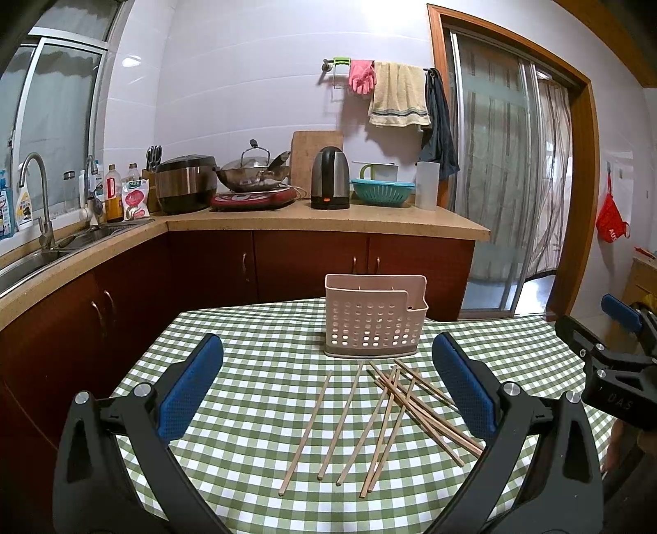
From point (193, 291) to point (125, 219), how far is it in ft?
1.55

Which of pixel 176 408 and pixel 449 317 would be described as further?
pixel 449 317

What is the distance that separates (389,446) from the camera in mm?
269

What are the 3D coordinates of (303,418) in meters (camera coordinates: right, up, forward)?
(-0.037, -0.226, 0.323)

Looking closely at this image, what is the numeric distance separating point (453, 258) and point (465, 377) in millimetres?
783

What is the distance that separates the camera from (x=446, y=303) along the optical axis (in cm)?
83.2

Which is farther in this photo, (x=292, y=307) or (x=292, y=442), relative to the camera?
(x=292, y=307)

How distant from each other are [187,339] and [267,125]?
3.719 feet

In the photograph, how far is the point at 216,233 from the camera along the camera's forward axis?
2.609ft

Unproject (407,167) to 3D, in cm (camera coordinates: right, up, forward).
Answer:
(41.0, 50.3, 119.6)

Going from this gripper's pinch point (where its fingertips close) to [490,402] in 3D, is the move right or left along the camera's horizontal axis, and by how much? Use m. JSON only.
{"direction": "right", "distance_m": 0.055}

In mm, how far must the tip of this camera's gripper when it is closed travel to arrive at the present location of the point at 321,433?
261

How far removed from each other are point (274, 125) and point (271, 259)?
80.1 cm

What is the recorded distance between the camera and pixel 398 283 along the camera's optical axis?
1.524ft

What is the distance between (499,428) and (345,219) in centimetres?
71.2

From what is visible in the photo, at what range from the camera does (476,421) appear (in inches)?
2.59

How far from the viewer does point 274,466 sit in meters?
0.24

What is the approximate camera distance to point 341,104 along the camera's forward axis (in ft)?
3.63

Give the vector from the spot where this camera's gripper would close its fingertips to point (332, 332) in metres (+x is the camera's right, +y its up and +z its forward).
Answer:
(0.009, -0.085, 0.313)

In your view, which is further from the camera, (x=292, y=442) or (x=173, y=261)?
(x=173, y=261)

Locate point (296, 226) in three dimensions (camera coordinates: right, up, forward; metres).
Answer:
(-0.095, 0.116, 0.755)

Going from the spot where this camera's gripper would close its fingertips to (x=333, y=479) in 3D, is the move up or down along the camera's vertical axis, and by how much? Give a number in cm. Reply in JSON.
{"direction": "down", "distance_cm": 22.9}

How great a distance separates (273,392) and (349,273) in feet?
1.66

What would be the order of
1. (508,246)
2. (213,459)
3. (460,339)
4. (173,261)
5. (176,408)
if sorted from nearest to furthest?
(176,408)
(213,459)
(460,339)
(173,261)
(508,246)

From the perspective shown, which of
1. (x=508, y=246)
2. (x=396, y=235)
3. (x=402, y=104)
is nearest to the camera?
(x=396, y=235)

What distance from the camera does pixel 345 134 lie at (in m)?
1.16

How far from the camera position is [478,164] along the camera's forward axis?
137.9 cm
